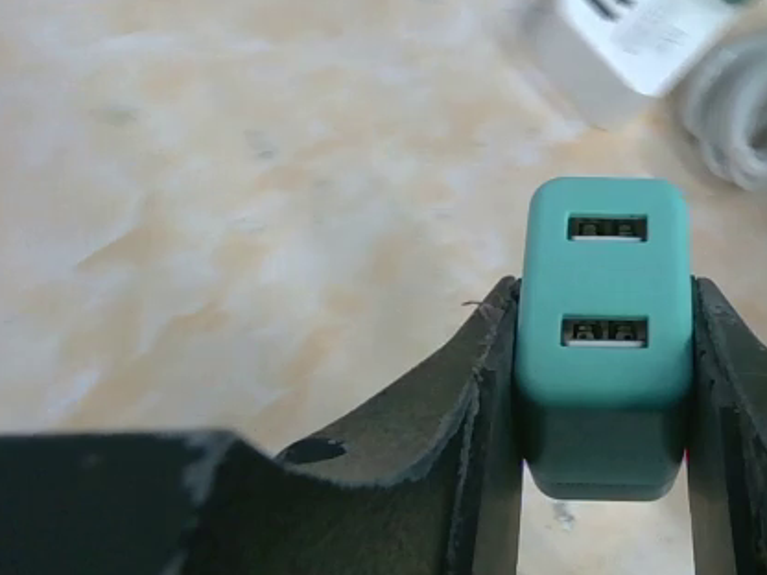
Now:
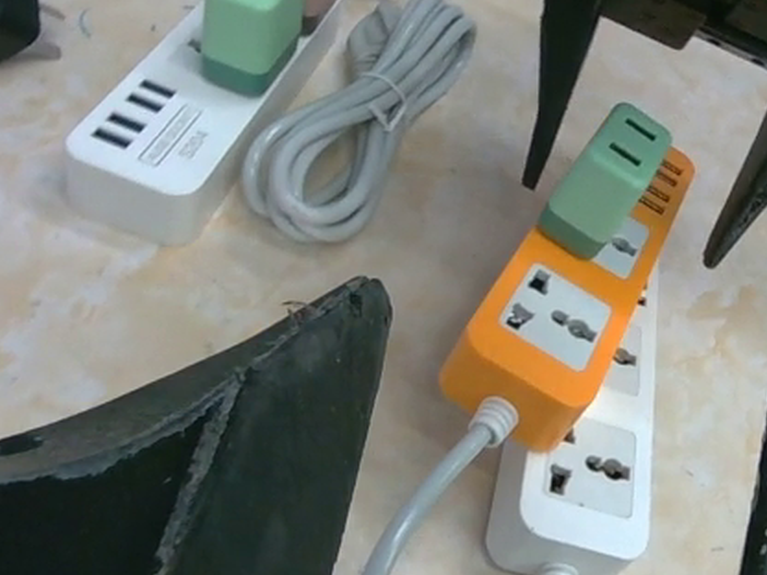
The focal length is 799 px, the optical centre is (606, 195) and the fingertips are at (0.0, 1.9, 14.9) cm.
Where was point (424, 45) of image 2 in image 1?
out of view
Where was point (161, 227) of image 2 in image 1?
[603, 111]
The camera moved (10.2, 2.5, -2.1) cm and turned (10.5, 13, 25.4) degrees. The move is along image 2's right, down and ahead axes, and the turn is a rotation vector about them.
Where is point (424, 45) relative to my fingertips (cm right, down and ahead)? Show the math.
In image 1: out of view, so can't triangulate
Depth by eye: about 38.5 cm
Right of the camera = (x - centre x) * depth / focal length = (424 - 606) * 38.5 / 799 = -8.8 cm
Down from the camera = (y - centre y) * depth / focal length = (45 - 195) * 38.5 / 799 = -7.2 cm
Offset = (right, down, depth) - fingertips = (-8.8, -7.2, 38.5) - (0.0, 1.9, 14.9) = (-8.8, -9.1, 23.6) cm
Between the fingers? no
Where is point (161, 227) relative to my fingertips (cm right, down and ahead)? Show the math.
In image 1: (603, 111)
Lens distortion: small
Without the rotation = (603, 111) rotated by (-10.5, -13, -25.4) degrees = (419, 304)
Disparity in x = 419 - 161 = 258 px
Pixels from centre = 419 - 606 = -187 px
Depth = (focal length * move right - pixels from centre * move ahead) / disparity = (799 * 10.2 - (-187) * (-2.1)) / 258 = (8149.8 - 392.7) / 258 = 7757.1 / 258 = 30.1 cm
Right of the camera = (x - centre x) * depth / focal length = (161 - 606) * 30.1 / 799 = -16.8 cm
Down from the camera = (y - centre y) * depth / focal length = (227 - 195) * 30.1 / 799 = 1.2 cm
Offset = (right, down, depth) - fingertips = (-16.8, 1.2, 30.1) - (0.0, 1.9, 14.9) = (-16.8, -0.7, 15.2) cm
Between the fingers? no
